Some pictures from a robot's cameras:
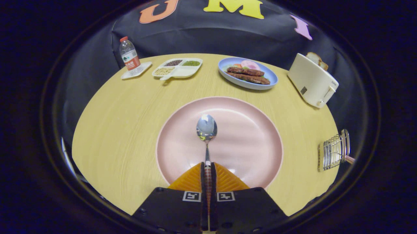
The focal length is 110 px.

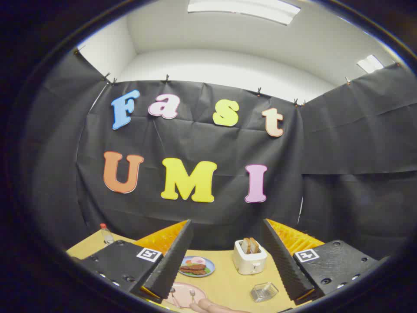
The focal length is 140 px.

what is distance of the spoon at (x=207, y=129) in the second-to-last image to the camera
roughly 161 mm
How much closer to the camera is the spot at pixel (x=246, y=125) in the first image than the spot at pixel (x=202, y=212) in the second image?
632 mm
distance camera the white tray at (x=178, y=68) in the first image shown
roughly 291 mm
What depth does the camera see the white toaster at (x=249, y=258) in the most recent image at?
roughly 416 mm
